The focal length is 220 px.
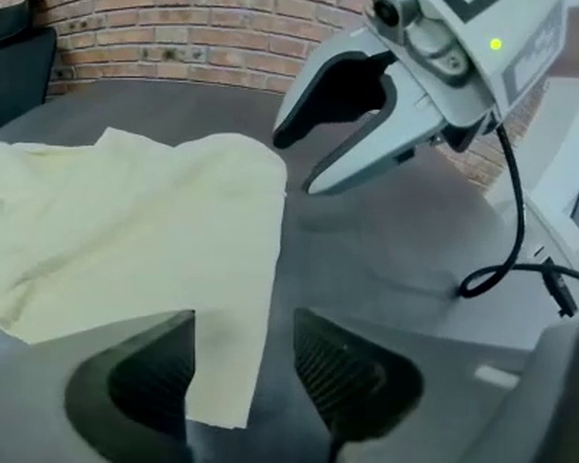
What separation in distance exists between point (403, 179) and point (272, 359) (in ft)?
1.248

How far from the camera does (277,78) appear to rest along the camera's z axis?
0.585m

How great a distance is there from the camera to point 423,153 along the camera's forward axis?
542 millimetres

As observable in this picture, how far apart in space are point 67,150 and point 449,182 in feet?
2.358

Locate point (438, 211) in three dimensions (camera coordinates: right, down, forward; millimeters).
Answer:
(253, -29, 344)

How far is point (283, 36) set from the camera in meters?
0.494

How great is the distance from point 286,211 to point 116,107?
46.7 centimetres

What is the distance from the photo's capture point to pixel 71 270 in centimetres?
11.1

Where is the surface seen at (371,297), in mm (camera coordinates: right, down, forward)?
(75, 60, 195)

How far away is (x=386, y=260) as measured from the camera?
0.773 ft

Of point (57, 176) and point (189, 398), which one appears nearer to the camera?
point (189, 398)

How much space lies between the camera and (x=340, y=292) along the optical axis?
0.626 feet

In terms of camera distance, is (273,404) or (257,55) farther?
(257,55)

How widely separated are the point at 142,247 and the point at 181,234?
0.031 metres

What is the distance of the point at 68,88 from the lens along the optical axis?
0.467 metres

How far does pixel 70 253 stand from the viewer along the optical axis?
0.115 meters

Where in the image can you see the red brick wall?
[220, 0]

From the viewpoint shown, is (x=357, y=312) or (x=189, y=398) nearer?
(x=189, y=398)
